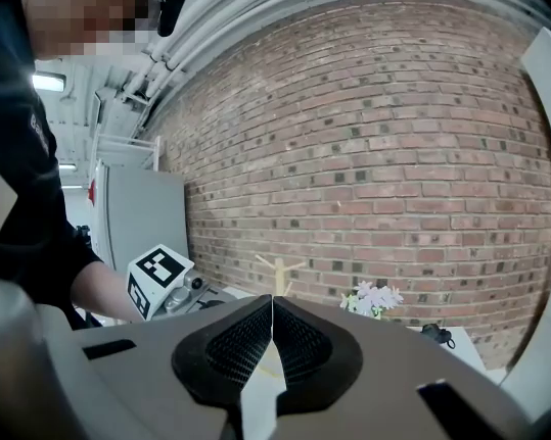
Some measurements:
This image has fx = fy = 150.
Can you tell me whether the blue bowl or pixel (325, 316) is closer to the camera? not in this picture
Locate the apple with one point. no apple in view
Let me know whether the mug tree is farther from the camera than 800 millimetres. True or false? false
